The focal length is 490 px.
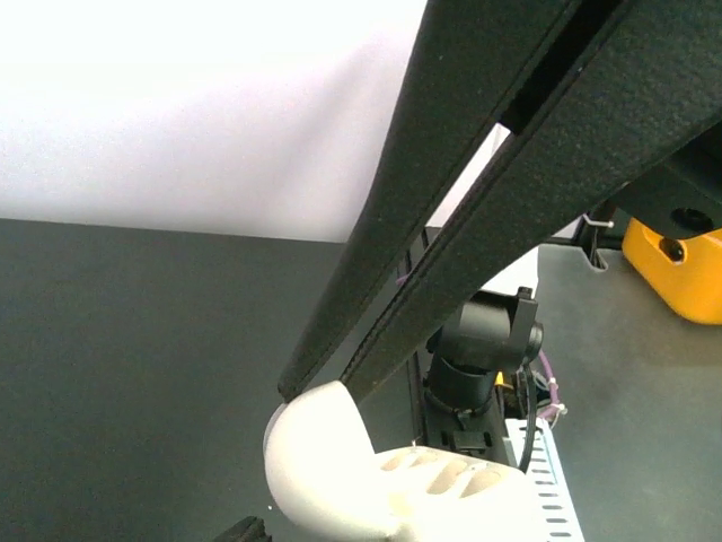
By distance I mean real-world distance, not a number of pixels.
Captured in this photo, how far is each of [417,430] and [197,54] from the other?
49.2 cm

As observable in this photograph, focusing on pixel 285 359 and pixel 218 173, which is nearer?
pixel 285 359

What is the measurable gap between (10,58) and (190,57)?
0.686 ft

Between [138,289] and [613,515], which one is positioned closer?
[613,515]

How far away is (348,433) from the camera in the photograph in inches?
3.66

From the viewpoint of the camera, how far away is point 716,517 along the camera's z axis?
40.4 cm

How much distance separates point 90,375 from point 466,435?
35.5cm

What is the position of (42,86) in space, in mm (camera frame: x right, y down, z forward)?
(-388, -225, 611)

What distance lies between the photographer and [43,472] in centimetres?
39.4

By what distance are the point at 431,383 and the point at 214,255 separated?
33.8 cm

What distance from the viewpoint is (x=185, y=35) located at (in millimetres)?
576

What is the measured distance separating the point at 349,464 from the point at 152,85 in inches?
25.01

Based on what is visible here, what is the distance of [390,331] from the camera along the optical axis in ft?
0.246

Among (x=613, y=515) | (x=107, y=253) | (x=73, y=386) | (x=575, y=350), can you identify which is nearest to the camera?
(x=613, y=515)

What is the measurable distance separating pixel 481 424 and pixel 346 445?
39.0 centimetres

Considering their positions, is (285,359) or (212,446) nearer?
(212,446)

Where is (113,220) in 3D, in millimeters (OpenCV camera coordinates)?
(-358, -73, 724)

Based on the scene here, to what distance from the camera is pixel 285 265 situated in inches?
25.07

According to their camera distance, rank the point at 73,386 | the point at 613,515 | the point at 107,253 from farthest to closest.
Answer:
the point at 107,253 → the point at 73,386 → the point at 613,515

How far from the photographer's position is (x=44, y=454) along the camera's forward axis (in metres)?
0.405

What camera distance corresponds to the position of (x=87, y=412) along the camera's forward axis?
44.0 cm

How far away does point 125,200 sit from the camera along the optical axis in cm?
70.4

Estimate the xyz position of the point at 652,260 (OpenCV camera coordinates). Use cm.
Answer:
(39.9, -1.5, 65.2)
